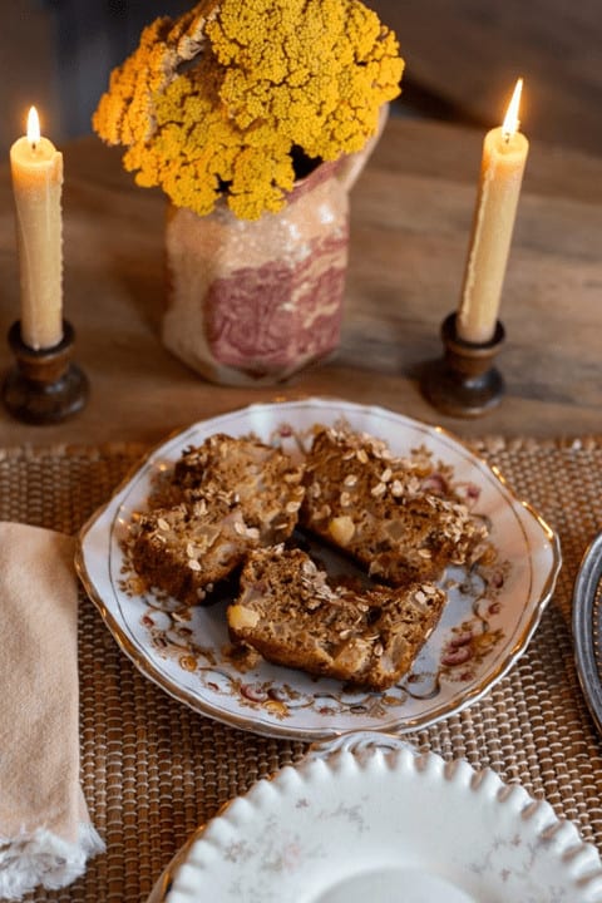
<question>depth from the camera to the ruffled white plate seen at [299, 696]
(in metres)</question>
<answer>0.913 metres</answer>
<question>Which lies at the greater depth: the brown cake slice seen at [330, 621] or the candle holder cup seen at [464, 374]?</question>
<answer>the candle holder cup</answer>
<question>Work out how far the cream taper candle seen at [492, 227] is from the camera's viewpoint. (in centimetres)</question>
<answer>101.2 centimetres</answer>
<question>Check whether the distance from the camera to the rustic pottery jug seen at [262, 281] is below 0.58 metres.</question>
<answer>nope</answer>
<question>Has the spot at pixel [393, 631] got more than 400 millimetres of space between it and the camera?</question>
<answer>yep</answer>
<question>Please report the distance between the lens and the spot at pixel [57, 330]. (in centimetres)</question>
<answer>103.0 centimetres</answer>
